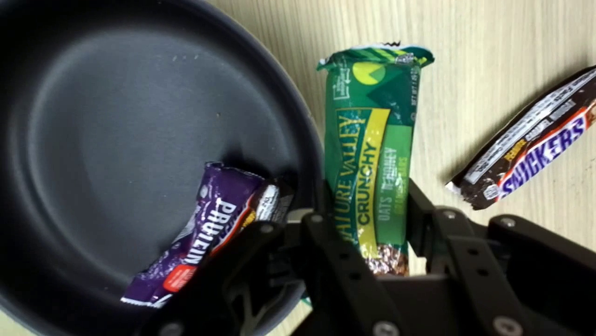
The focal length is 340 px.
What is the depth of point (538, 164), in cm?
25.1
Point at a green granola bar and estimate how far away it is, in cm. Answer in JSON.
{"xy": [372, 153], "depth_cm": 14.5}
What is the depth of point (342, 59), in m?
0.144
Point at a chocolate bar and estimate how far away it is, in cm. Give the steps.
Position in the image: (536, 140)
Endpoints: (514, 117), (550, 162)
Size in the image = sqrt((550 - 514)**2 + (162 - 117)**2) = 58 px
True size ~ 4.2 cm
Depth = focal length * true size / size in the image = 340 * 4.2 / 58 = 24.6 cm
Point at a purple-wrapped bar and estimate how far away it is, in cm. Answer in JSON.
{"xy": [228, 191], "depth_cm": 25.6}
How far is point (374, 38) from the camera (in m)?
0.251
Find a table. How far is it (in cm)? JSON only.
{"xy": [489, 46], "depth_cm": 24.9}
